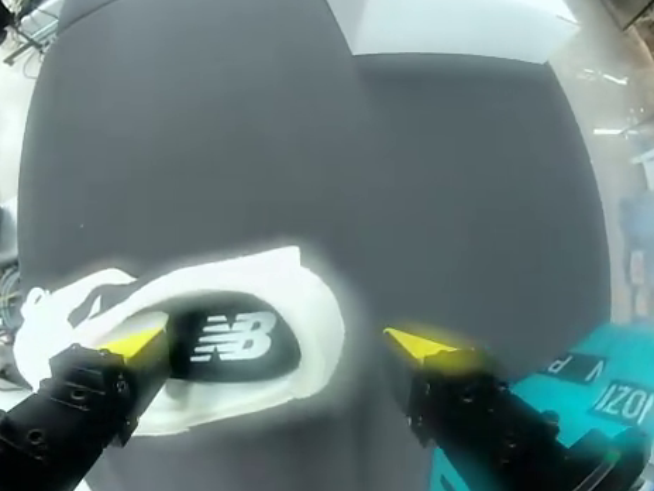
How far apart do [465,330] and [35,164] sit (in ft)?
1.52

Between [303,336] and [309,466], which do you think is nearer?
[303,336]

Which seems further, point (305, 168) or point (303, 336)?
point (305, 168)

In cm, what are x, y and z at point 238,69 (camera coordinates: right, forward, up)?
(-7.4, 22.6, 15.8)

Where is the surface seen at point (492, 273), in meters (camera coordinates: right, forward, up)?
(0.151, 0.238, -0.026)

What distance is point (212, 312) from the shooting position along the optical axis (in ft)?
0.55

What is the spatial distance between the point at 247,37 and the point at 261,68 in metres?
0.04

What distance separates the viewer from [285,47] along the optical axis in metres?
0.23

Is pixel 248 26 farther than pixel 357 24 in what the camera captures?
Yes

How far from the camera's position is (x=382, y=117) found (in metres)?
0.23

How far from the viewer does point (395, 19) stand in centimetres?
19.2

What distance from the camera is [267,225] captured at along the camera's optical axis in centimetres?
22.1

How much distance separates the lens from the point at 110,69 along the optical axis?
0.696ft

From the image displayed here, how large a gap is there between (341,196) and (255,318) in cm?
11.2

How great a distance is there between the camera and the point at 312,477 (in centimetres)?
21.3

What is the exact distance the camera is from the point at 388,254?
229mm

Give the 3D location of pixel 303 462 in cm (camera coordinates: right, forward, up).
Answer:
(-1.1, 21.3, -19.2)

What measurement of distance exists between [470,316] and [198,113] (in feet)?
0.96

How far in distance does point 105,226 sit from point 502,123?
393mm

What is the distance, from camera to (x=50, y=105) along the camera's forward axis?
20.1cm

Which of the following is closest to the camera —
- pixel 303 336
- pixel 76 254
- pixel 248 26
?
pixel 303 336

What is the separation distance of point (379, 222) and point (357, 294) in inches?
2.27

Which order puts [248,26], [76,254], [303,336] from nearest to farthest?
[303,336] < [76,254] < [248,26]
